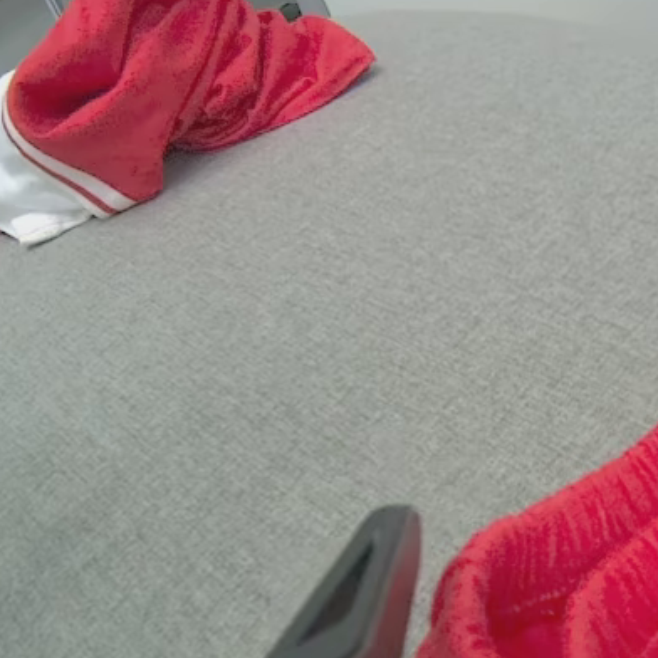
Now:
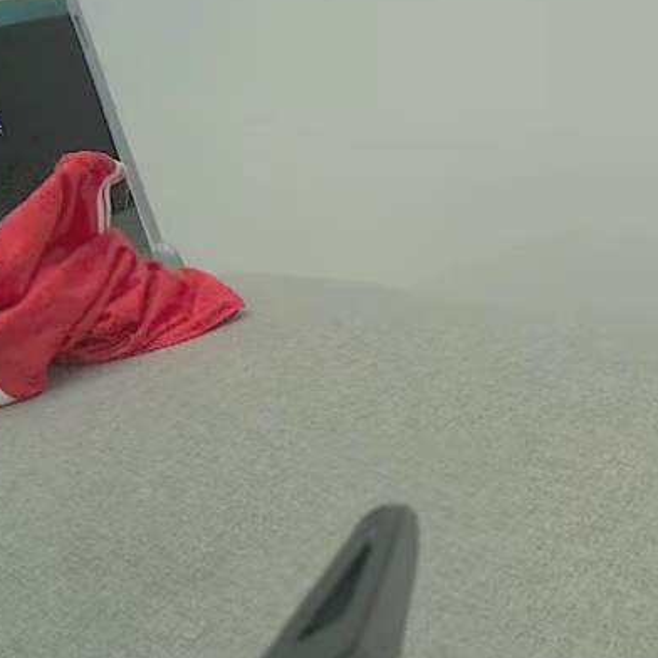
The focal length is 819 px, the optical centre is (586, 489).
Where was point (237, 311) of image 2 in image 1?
[368, 67]
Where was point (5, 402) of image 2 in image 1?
[125, 205]
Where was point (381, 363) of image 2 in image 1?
[539, 131]
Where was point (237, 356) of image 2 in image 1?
[368, 131]
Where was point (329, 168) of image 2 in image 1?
out of view
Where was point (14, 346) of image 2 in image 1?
[120, 138]
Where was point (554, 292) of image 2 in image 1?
out of view
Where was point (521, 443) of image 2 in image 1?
out of view
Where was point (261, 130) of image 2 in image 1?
out of view
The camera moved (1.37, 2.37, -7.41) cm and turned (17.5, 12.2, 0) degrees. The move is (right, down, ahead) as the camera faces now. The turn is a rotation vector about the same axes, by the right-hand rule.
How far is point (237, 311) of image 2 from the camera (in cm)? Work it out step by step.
In image 1: (368, 67)
Lens distortion: small
Without the rotation = (368, 67) rotated by (-17.5, -12.2, 0) degrees = (200, 329)
Disparity in x = 200 - 237 = -37 px
Pixels from centre = 200 - 586 = -386 px
Depth = (focal length * move right - pixels from centre * move ahead) / disparity = (819 * 1.37 - (-386) * (-7.41)) / (-37) = (1122.03 - 2860.26) / (-37) = -1738.23 / (-37) = 47.0 cm
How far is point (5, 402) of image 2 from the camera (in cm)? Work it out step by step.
In image 1: (125, 205)
Lens distortion: too large to triangulate
Depth ~ 39.9 cm
